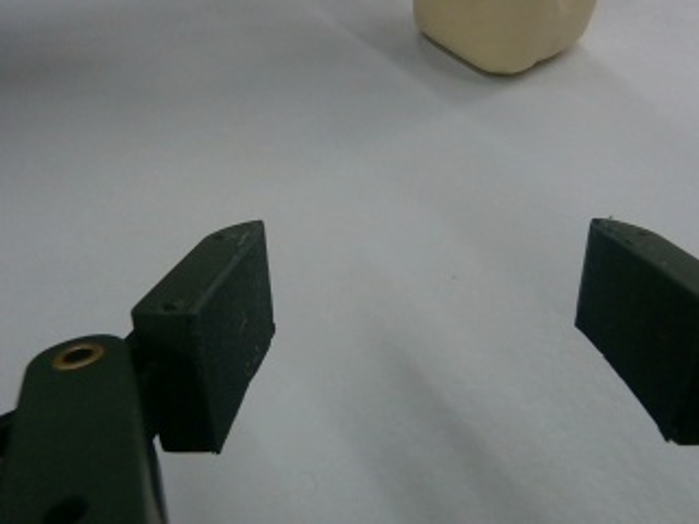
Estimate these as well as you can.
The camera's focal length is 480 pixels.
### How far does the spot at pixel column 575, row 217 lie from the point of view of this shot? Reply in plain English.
The spot at pixel column 575, row 217 is at a depth of 19.7 centimeters.

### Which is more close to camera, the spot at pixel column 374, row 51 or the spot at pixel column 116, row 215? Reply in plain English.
Between the spot at pixel column 116, row 215 and the spot at pixel column 374, row 51, the nearer to the camera turns out to be the spot at pixel column 116, row 215.

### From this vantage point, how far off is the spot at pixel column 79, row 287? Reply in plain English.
Relative to the camera, the spot at pixel column 79, row 287 sits at a depth of 18.9 centimeters.

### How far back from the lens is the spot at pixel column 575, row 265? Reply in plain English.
The picture puts the spot at pixel column 575, row 265 at a depth of 18.2 centimeters.

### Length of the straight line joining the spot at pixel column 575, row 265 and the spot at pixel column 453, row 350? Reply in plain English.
Measured point to point, the spot at pixel column 575, row 265 and the spot at pixel column 453, row 350 are 6.4 centimeters apart.

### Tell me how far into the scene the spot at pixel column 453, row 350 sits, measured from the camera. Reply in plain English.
The camera sees the spot at pixel column 453, row 350 at a depth of 16.4 centimeters.

